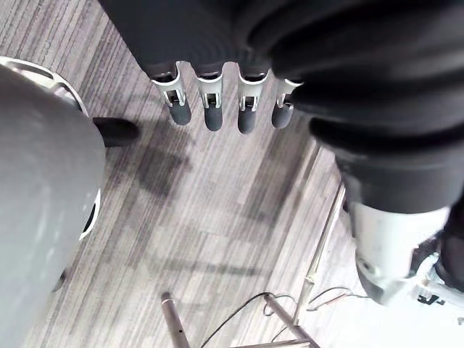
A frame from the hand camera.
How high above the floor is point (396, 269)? 0.568 m.
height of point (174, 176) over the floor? 0.000 m.
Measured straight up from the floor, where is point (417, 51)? 0.598 m.
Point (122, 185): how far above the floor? 0.000 m.
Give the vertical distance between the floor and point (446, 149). 0.592 m.
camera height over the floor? 0.624 m.
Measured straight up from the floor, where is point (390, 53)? 0.594 m.
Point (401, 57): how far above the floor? 0.596 m.
